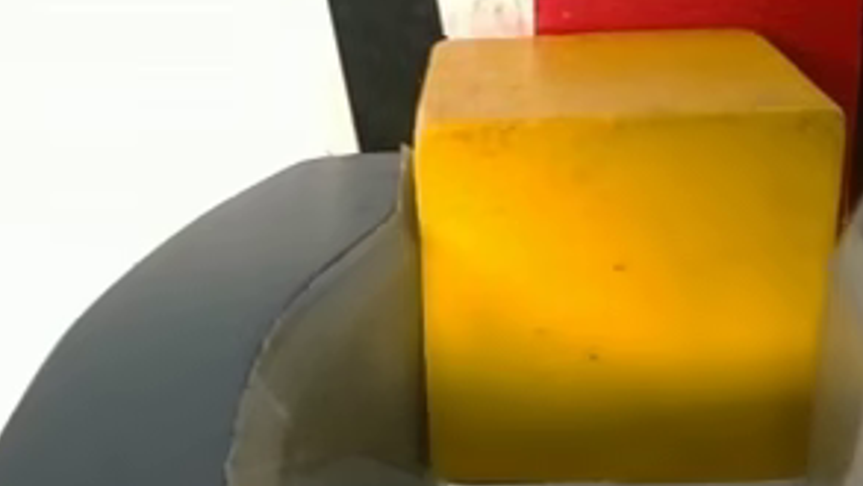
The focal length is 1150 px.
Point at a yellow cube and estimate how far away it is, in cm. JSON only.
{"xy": [628, 195], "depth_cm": 10.3}
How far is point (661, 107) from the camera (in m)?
0.104
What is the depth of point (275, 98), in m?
0.198
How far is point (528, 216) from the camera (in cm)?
10.4
